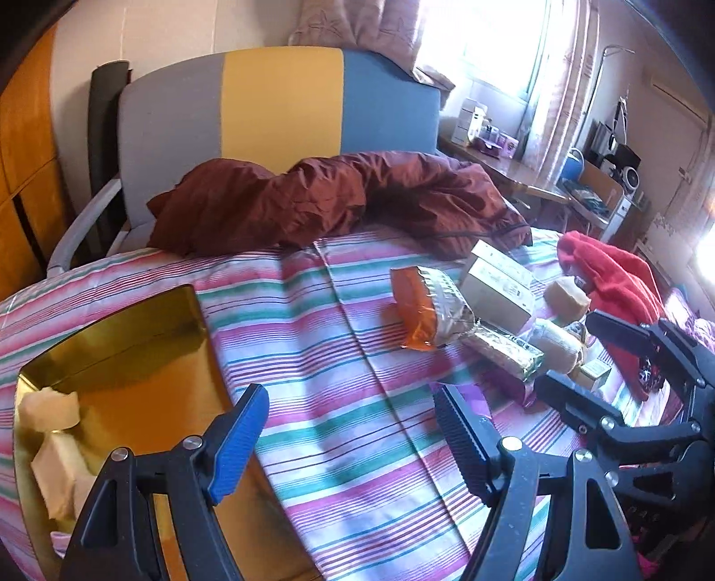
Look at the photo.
**i need the depth for the point at (x=444, y=453)
Answer in centimeters. Round it. Tell me briefly.**
The point at (x=444, y=453) has a depth from the camera of 20 cm.

**i need the depth for the point at (x=387, y=240)
Answer in centimeters. Round it. Tell me briefly.**
The point at (x=387, y=240) has a depth from the camera of 41 cm.

**i need the depth for the point at (x=157, y=281)
Answer in centimeters. Round it. Tell me briefly.**
The point at (x=157, y=281) has a depth from the camera of 29 cm.

**i need the depth for the point at (x=386, y=490)
Answer in centimeters. Round it. Tell me briefly.**
The point at (x=386, y=490) has a depth from the camera of 18 cm.

**i need the depth for the point at (x=203, y=323)
Answer in centimeters. Round it. Tell me briefly.**
The point at (x=203, y=323) has a depth from the camera of 25 cm.

**i need the depth for the point at (x=536, y=383)
Answer in centimeters. Round it. Tell me briefly.**
The point at (x=536, y=383) has a depth from the camera of 11 cm.

